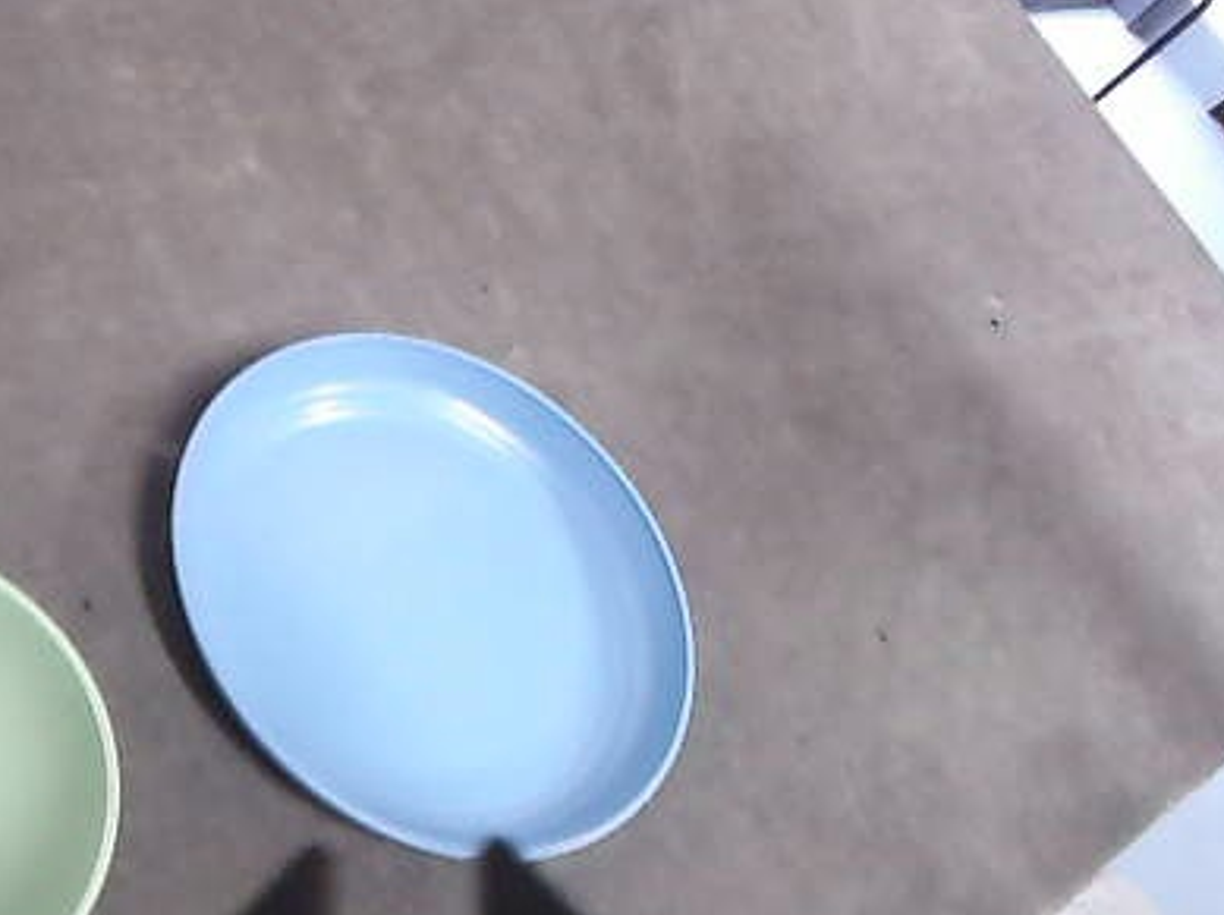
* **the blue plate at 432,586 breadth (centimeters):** 20
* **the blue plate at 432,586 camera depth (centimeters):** 51
